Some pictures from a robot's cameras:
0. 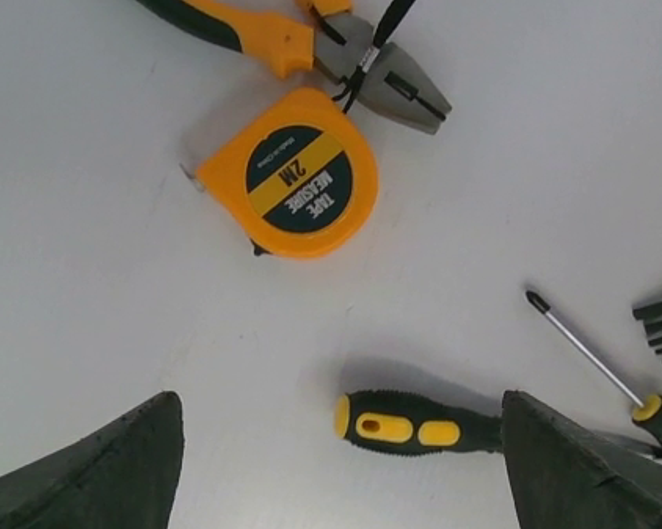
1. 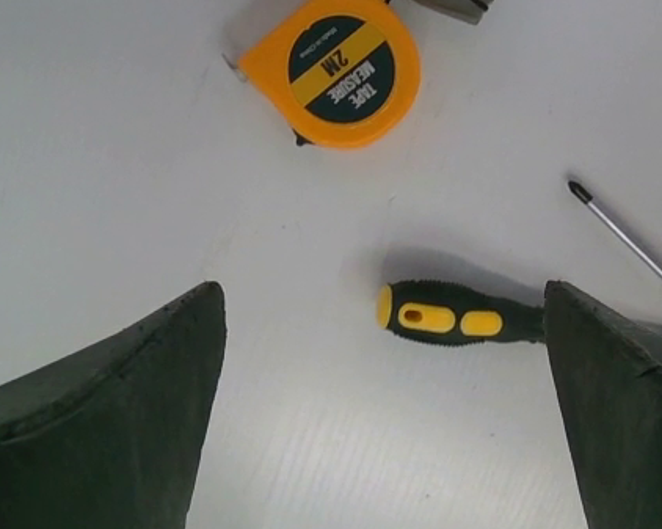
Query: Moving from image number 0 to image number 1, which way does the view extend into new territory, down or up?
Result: down
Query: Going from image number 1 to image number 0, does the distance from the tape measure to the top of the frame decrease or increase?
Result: increase
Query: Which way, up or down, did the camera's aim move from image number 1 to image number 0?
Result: up
